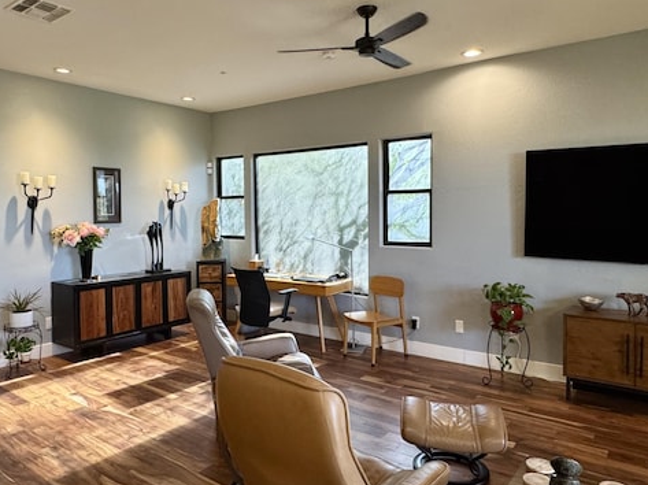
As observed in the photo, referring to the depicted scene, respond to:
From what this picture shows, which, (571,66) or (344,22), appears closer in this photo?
(344,22)

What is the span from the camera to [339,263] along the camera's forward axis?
5.73 meters

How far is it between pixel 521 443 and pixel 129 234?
4623mm

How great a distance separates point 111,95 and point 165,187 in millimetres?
1295

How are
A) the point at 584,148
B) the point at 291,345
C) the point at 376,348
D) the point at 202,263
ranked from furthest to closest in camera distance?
the point at 202,263
the point at 376,348
the point at 584,148
the point at 291,345

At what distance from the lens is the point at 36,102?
4651 millimetres

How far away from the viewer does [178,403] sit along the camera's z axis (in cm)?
371

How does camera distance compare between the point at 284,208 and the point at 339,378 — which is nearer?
the point at 339,378

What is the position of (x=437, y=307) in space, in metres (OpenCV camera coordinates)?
(1.15, 0.66, 4.98)

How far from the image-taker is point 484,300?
473 cm

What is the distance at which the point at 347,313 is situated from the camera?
5.31 metres

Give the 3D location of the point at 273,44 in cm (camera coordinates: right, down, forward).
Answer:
(-43, -167, 390)

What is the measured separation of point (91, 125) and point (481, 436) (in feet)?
16.3

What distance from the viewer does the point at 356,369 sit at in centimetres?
465

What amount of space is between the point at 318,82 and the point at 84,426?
13.1ft

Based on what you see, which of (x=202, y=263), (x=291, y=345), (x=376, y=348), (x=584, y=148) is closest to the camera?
(x=291, y=345)

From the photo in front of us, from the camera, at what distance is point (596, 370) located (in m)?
3.85

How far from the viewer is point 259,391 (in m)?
1.50

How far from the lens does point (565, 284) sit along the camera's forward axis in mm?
4337

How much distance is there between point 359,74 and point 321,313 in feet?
8.82

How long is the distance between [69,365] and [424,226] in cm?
392

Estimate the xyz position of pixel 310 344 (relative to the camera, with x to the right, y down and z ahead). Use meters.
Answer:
(-0.17, 1.18, 5.52)

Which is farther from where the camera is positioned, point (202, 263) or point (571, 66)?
point (202, 263)
